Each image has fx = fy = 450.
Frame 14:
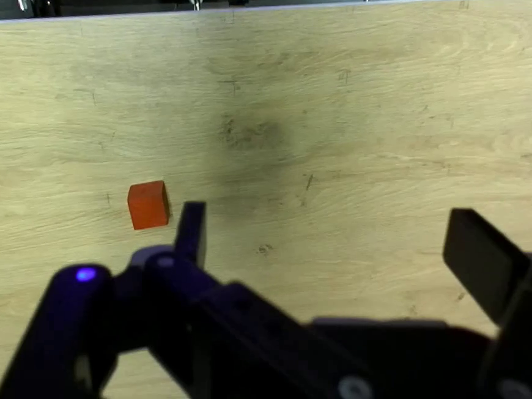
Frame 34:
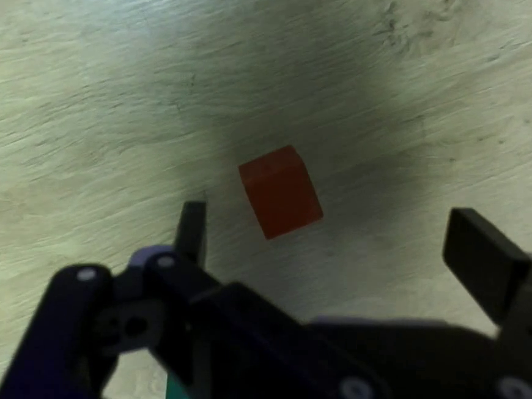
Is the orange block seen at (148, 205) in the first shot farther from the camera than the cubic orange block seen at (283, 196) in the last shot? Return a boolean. True
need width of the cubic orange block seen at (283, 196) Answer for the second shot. Roughly 0.039 meters
